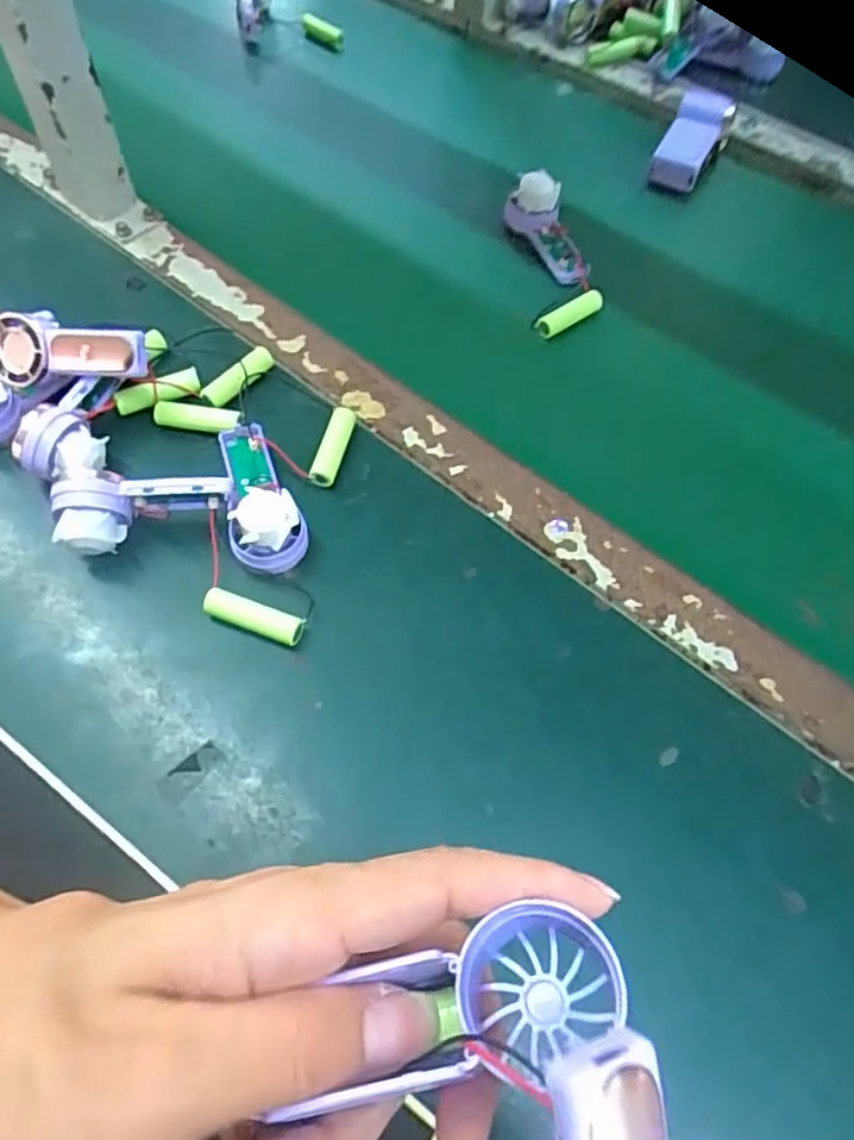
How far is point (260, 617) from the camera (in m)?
0.359
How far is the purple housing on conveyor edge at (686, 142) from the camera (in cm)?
54.7
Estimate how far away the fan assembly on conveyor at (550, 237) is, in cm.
50.8
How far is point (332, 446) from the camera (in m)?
0.394
